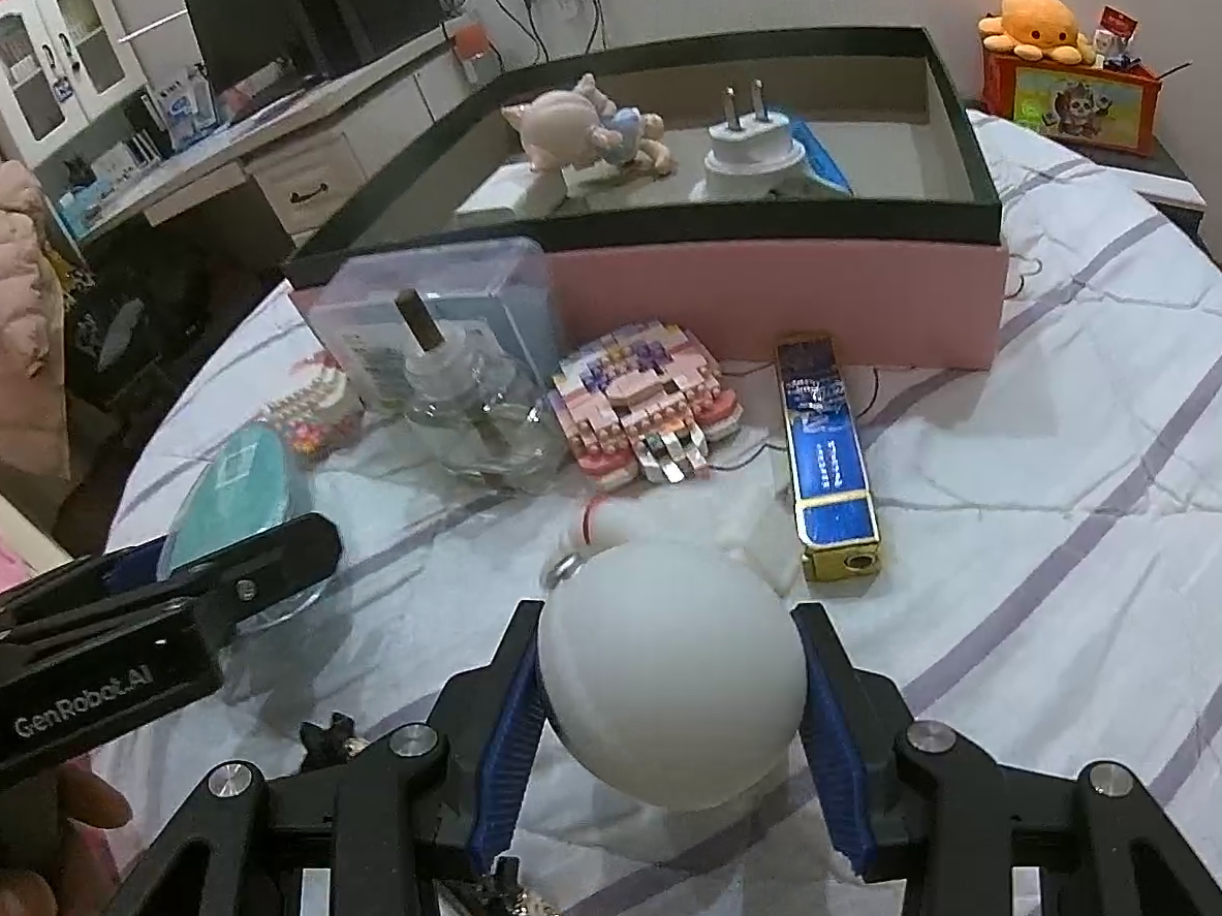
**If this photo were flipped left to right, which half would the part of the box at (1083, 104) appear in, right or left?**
left

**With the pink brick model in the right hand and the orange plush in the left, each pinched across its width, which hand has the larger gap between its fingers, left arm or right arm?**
left arm

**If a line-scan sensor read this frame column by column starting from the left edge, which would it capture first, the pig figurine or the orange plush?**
the pig figurine

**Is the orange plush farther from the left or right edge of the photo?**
left

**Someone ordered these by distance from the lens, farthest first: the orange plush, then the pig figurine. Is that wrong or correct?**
correct

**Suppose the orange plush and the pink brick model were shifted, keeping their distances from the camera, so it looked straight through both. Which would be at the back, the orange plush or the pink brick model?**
the orange plush

